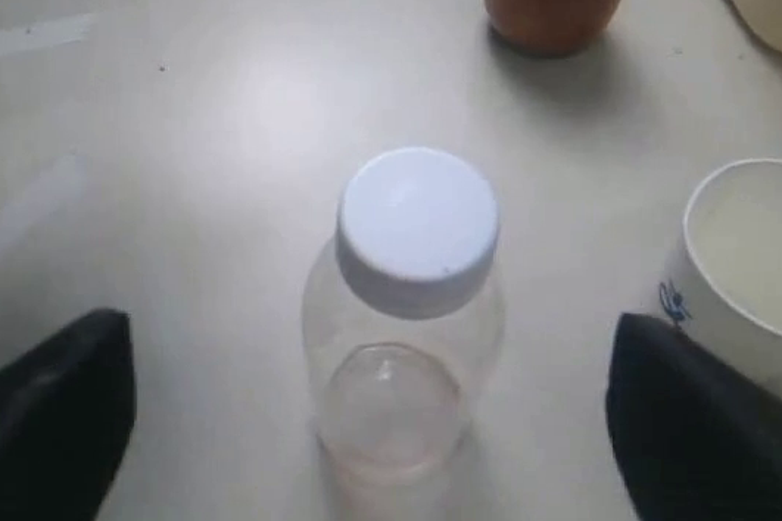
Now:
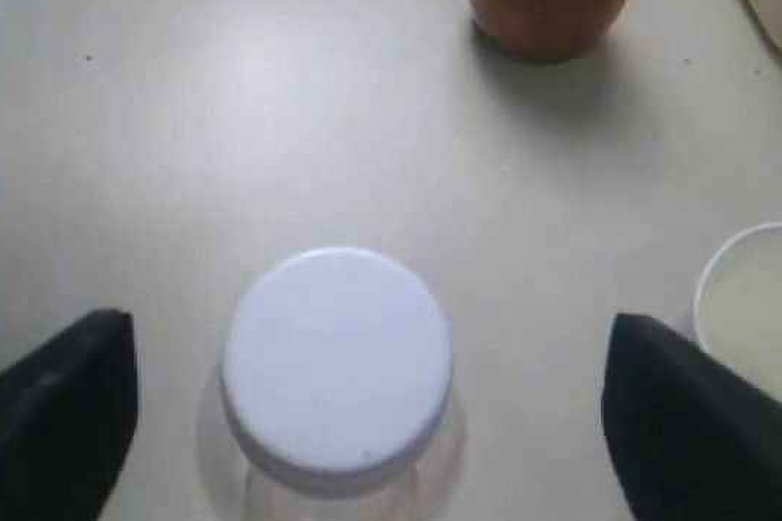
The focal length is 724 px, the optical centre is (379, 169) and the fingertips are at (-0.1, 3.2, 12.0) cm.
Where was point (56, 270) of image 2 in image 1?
[143, 247]
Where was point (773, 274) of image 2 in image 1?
[754, 207]
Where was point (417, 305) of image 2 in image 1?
[473, 186]
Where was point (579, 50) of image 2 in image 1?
[582, 44]
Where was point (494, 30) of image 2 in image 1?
[508, 30]
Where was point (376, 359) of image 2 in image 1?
[444, 221]
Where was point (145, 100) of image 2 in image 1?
[209, 103]
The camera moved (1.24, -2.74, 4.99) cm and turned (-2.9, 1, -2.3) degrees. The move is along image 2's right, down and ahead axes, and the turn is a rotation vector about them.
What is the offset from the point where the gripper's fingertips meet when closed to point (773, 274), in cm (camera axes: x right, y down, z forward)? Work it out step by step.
In image 1: (754, 207)
Lens distortion: small
With the camera's turn undone = (754, 207) rotated by (2.9, -1, 2.3) degrees = (736, 185)
Disparity in y = 185 - 274 = -89 px
Pixels from centre = 185 - 169 = 16 px
Depth = (focal length * move down - pixels from centre * move ahead) / disparity = (724 * (-2.74) - 16 * 4.99) / (-89) = (-1983.76 - 79.84) / (-89) = -2063.6 / (-89) = 23.2 cm
Right of the camera ~ 12.5 cm
Down from the camera ~ 3.3 cm
Offset = (right, down, depth) - fingertips = (12.5, 3.3, 23.2) - (-0.1, 3.2, 12.0) = (12.6, 0.1, 11.2) cm
Is that point where the fingertips would close? no
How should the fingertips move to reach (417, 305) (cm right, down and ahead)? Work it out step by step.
In image 1: (473, 186)
Lens distortion: small
With the camera's turn undone = (473, 186) rotated by (2.9, -1, 2.3) degrees = (460, 153)
Disparity in y = 153 - 305 = -152 px
Pixels from centre = 153 - 169 = -16 px
Depth = (focal length * move down - pixels from centre * move ahead) / disparity = (724 * (-2.74) - (-16) * 4.99) / (-152) = (-1983.76 - (-79.84)) / (-152) = -1903.92 / (-152) = 12.5 cm
Right of the camera = (x - centre x) * depth / focal length = (417 - 379) * 12.5 / 724 = 0.7 cm
Down from the camera = (y - centre y) * depth / focal length = (305 - 169) * 12.5 / 724 = 2.3 cm
Offset = (right, down, depth) - fingertips = (0.7, 2.3, 12.5) - (-0.1, 3.2, 12.0) = (0.8, -0.9, 0.5) cm
Is that point where the fingertips would close? maybe
